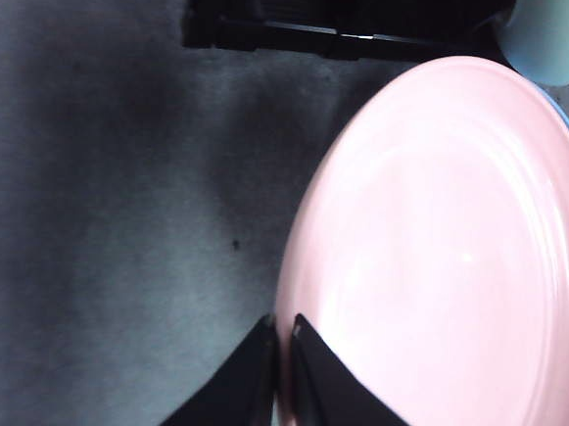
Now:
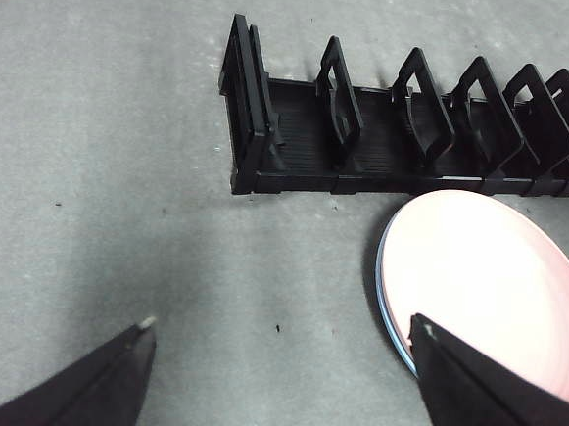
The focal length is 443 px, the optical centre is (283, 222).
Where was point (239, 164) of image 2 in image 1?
[196, 0]
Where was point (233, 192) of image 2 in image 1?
[184, 43]
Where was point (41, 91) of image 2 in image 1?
out of view
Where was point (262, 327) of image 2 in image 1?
[216, 243]
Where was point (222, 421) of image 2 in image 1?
[159, 358]
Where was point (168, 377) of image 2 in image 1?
[88, 307]
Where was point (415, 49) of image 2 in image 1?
out of view
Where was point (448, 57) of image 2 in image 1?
out of view
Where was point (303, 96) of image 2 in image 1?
out of view
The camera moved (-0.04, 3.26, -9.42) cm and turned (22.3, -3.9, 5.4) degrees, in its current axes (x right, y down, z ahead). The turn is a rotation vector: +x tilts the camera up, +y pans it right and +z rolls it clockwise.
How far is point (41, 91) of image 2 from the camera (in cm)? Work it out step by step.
Same point in image 1: out of view, so can't triangulate
Depth ≈ 36.1 cm
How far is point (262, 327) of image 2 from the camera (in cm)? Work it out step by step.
Same point in image 1: (216, 243)
Lens distortion: small
Corrected for the turn = (216, 243) rotated by (-22.3, 3.9, -5.4) degrees = (253, 433)
Shift in y = 433 - 327 = 106 px
Pixels from centre = 433 - 222 = 211 px
Depth = (focal length · move down - pixels from centre · move ahead) / shift = (443 · 3.26 - 211 · (-9.42)) / 106 = (1444.18 - (-1987.62)) / 106 = 3431.8 / 106 = 32.4 cm
